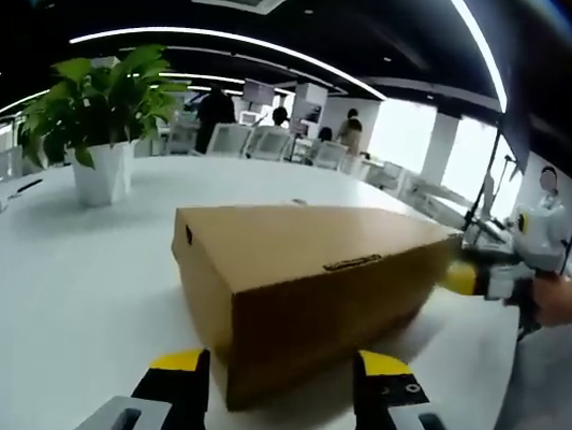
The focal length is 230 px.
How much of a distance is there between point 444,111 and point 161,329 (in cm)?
538.7

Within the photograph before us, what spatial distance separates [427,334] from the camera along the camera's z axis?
0.743 ft

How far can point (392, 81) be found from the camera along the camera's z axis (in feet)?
11.969

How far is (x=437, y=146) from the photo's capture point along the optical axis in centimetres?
384.0

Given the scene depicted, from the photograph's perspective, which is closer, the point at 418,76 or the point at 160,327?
the point at 160,327

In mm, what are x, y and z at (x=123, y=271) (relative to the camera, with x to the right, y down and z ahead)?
(-199, 62, 221)

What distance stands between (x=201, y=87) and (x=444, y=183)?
6.241 meters

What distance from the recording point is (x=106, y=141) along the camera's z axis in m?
0.306

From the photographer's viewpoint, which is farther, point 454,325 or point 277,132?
point 277,132

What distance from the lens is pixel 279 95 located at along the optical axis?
19.903 feet

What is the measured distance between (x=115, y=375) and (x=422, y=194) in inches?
197.40

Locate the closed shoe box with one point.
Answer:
[303,277]

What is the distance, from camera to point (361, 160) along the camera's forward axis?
4.020 meters

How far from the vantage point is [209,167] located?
2.594 feet

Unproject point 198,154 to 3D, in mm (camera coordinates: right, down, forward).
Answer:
(-839, -608, 2036)

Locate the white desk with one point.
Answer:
[56,277]

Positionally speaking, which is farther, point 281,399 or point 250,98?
point 250,98

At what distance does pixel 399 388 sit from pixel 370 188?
1115 millimetres

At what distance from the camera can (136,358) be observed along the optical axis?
130 mm
